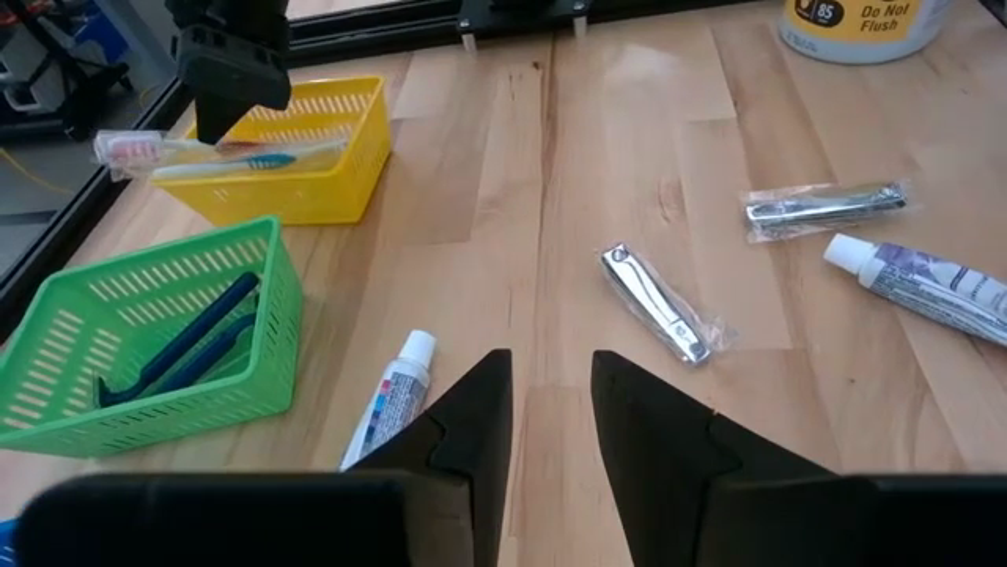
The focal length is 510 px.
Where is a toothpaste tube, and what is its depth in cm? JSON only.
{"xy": [949, 292], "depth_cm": 23.5}
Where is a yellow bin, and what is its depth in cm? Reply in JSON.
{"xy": [317, 191], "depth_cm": 34.5}
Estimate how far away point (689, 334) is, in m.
0.259
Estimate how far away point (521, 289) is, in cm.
30.6
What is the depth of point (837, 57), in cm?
37.2
